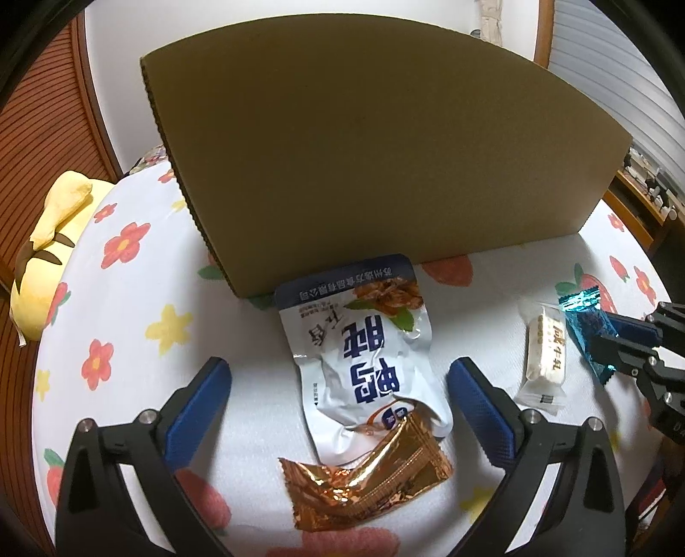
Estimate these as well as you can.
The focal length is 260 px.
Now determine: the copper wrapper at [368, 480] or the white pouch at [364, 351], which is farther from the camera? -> white pouch
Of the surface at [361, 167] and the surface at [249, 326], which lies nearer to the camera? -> surface at [361, 167]
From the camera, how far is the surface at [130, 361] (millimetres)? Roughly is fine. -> 106
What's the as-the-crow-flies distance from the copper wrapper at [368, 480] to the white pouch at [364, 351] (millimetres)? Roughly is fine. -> 48
